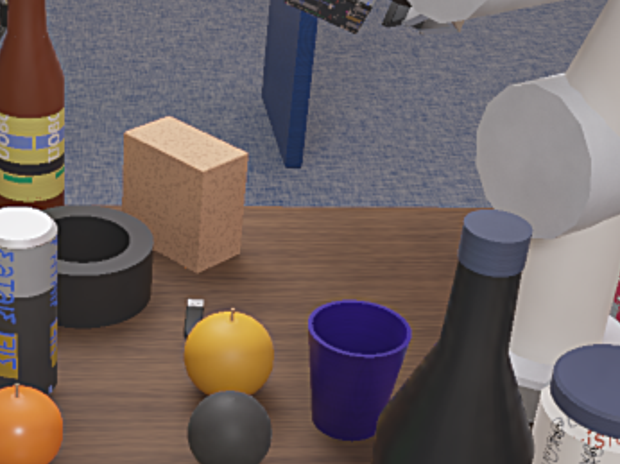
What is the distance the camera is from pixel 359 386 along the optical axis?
2.994 feet

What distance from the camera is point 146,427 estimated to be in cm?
93.3

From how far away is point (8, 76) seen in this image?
3.525 feet

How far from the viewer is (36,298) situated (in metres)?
0.900

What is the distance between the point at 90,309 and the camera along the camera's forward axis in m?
1.027
